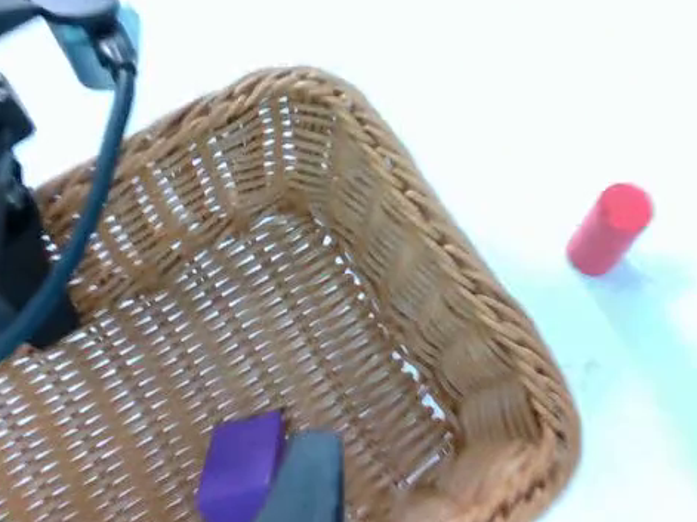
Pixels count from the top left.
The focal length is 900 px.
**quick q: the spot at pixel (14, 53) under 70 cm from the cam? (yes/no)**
Yes.

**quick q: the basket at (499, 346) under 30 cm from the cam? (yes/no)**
No.

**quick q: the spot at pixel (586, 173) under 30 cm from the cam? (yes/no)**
No.

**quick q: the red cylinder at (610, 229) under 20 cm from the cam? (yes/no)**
No.

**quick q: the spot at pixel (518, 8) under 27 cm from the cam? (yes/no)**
No.

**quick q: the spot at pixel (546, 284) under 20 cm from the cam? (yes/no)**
No.

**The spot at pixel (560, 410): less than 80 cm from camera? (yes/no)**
Yes.

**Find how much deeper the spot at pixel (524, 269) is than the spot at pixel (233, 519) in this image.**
10.8 cm.

